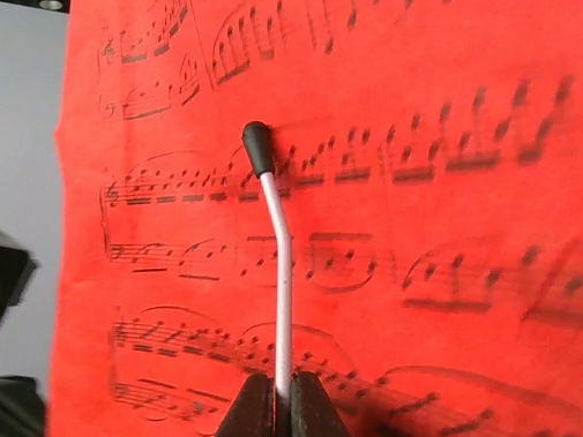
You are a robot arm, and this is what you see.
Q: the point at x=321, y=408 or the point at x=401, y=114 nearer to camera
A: The point at x=321, y=408.
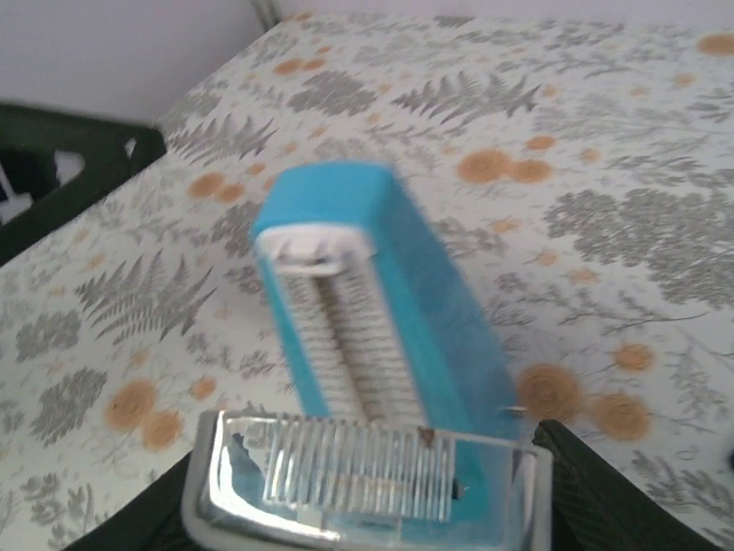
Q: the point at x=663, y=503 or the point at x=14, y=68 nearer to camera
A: The point at x=663, y=503.
